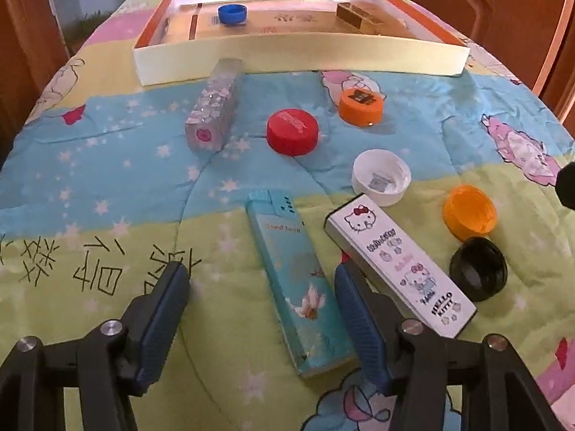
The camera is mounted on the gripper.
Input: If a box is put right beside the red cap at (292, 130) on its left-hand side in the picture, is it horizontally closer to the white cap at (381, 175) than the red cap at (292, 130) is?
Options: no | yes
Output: no
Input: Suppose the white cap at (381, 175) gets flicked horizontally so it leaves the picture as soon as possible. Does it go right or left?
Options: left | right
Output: right
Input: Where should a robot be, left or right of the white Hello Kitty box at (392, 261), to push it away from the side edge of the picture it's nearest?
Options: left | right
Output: right
